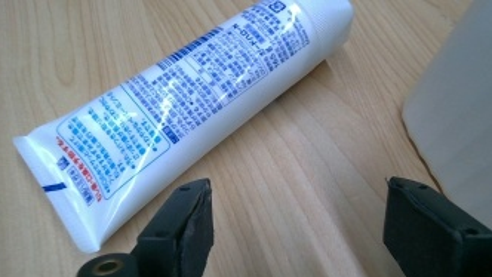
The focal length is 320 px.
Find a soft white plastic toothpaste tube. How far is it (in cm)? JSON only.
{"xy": [107, 154], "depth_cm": 12.6}
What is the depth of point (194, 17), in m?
0.183
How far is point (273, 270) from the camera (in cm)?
13.0
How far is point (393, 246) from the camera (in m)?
0.097
